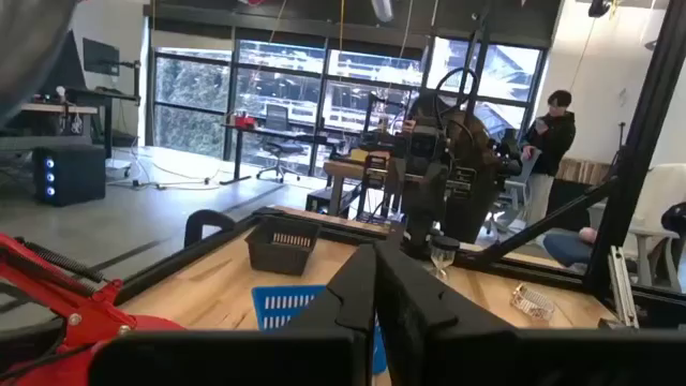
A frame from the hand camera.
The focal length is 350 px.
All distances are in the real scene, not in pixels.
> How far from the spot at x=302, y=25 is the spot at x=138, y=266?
Approximately 388 cm
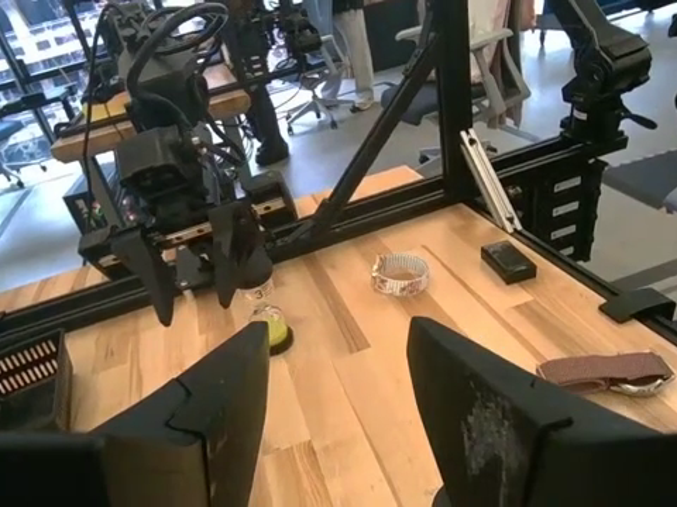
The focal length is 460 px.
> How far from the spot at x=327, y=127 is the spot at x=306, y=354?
Approximately 336 cm
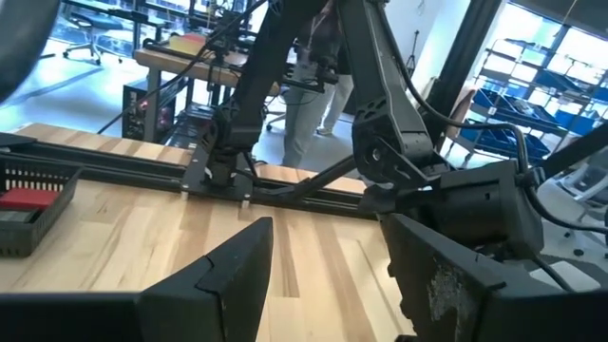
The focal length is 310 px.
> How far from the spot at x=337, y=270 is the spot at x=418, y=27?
Approximately 451 cm
